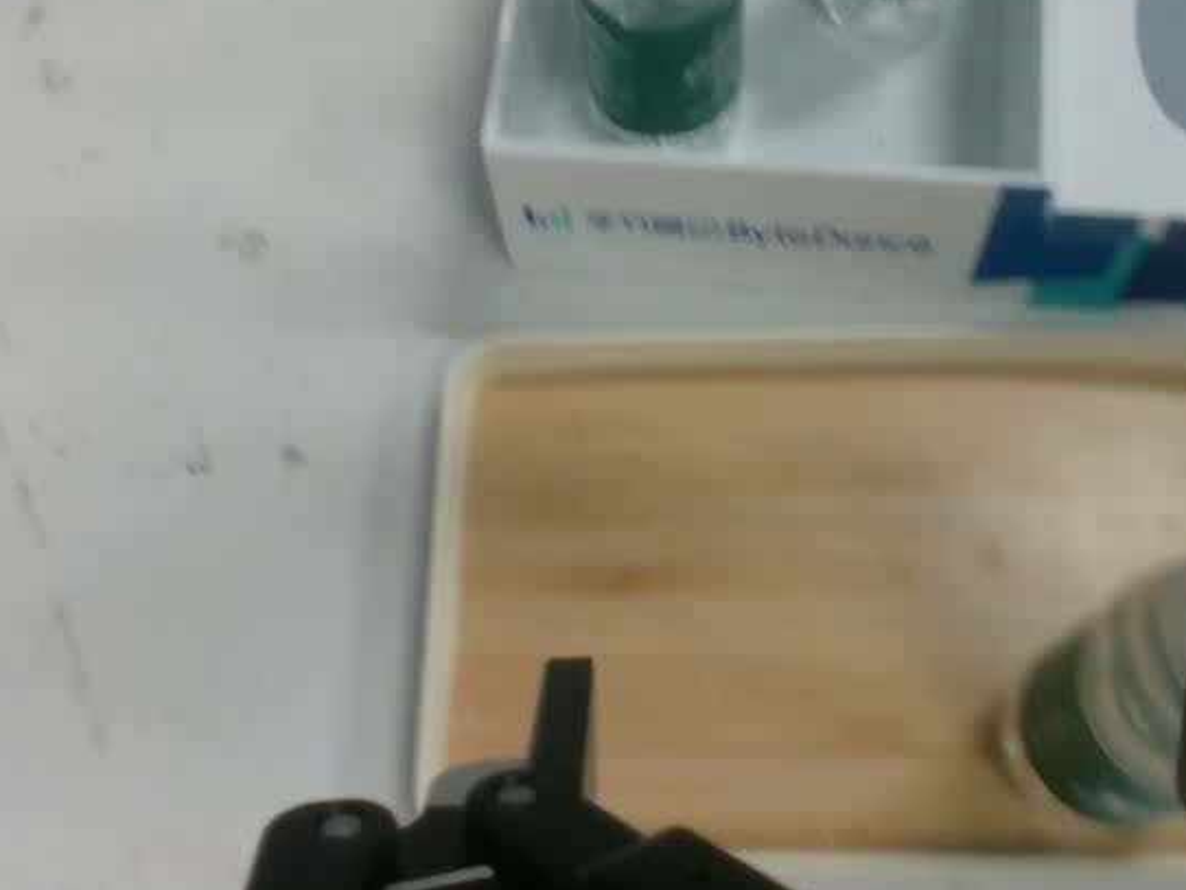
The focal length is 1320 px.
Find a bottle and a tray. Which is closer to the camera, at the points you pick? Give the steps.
Bottle: pixel (1152, 692), depth ≈ 35.1 cm
Tray: pixel (791, 571), depth ≈ 48.3 cm
Comparison: 35.1 < 48.3
Closer to the camera: bottle
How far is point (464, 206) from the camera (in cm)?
54.4
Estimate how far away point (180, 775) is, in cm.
46.6
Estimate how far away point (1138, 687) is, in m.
0.357
